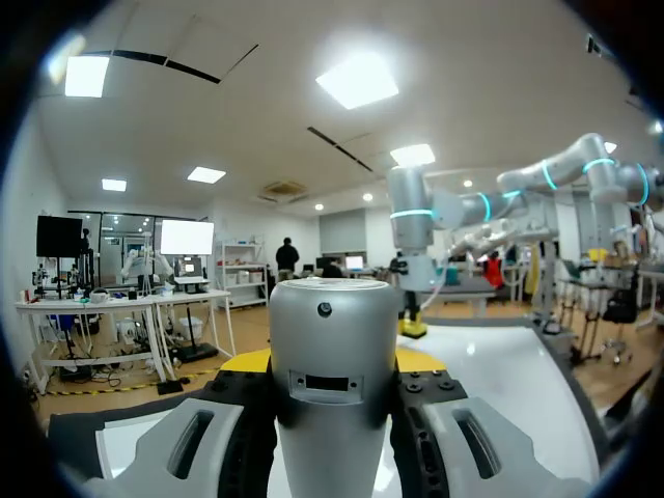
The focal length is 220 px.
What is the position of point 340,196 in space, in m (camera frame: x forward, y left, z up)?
(5.007, -0.088, 1.399)

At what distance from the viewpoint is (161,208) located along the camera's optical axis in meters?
4.187

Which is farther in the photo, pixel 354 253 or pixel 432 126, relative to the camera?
pixel 354 253

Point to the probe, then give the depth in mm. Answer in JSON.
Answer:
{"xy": [332, 343], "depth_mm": 70}

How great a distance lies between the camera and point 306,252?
641.4 centimetres

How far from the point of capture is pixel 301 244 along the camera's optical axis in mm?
6295

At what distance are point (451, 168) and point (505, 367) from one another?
3941 millimetres

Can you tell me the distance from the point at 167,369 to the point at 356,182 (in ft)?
14.096

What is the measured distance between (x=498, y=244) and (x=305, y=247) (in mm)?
5532

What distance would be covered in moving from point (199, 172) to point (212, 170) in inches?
9.41

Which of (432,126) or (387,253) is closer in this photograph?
(432,126)

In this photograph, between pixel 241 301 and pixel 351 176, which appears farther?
pixel 241 301

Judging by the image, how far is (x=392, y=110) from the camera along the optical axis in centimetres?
202.5

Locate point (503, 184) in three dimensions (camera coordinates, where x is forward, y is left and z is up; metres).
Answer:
(0.576, -0.583, 0.253)

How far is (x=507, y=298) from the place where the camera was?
12.111ft

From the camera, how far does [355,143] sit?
2.792m

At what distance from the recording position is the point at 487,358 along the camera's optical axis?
15.18 inches

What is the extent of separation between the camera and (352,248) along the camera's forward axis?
5.991 meters
